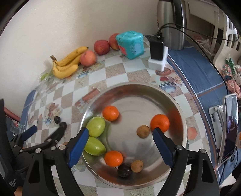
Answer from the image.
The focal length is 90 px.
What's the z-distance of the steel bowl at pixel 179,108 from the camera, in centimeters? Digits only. 15.8
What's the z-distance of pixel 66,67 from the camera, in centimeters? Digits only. 37.1
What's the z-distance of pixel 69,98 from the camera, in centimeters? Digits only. 30.0
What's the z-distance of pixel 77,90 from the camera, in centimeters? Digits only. 30.3
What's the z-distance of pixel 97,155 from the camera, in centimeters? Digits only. 17.4
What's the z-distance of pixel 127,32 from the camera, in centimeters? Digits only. 25.8
